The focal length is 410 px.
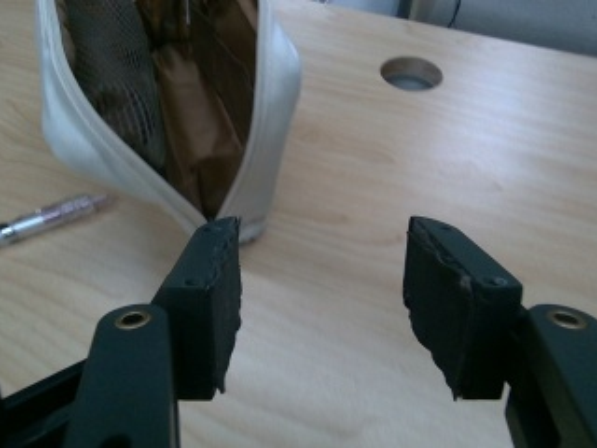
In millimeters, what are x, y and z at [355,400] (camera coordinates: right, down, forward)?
(25, 77, 177)

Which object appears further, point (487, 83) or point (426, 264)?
point (487, 83)

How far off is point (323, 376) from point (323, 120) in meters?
0.180

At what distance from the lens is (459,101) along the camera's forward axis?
1.007 feet

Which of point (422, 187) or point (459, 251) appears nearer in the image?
point (459, 251)

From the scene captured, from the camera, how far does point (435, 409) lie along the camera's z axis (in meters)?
0.175

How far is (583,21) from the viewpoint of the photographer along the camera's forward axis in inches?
59.92

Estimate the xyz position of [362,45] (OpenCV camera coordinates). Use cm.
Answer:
(5.6, -15.6, 35.5)

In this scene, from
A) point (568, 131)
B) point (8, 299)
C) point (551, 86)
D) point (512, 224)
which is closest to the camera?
point (8, 299)

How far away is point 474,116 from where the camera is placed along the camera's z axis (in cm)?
29.7

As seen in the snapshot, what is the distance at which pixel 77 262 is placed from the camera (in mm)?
217

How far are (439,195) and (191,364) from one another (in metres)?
0.209

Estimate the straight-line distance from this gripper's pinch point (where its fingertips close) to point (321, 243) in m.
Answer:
0.113

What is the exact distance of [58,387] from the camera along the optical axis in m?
0.064

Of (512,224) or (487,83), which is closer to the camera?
(512,224)

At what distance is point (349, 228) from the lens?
233 millimetres

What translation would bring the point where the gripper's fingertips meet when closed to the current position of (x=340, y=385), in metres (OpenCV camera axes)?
(0.012, 0.063, 0.068)

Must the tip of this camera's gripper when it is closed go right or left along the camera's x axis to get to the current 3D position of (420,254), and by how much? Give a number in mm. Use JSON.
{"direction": "right", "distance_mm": 21}

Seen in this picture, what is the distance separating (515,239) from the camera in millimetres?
230

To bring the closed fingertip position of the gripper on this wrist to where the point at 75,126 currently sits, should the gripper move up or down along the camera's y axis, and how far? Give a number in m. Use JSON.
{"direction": "up", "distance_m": 0.045}

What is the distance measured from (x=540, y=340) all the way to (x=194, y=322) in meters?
0.057

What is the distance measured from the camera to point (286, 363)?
186 mm

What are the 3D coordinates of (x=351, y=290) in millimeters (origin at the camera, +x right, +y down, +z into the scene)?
(27, 34, 209)

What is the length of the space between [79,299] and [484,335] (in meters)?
0.197

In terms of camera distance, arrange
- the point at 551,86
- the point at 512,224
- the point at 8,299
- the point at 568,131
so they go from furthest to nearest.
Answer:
the point at 551,86
the point at 568,131
the point at 512,224
the point at 8,299

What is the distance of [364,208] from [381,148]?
0.055 m

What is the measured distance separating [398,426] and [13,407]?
15.1 cm
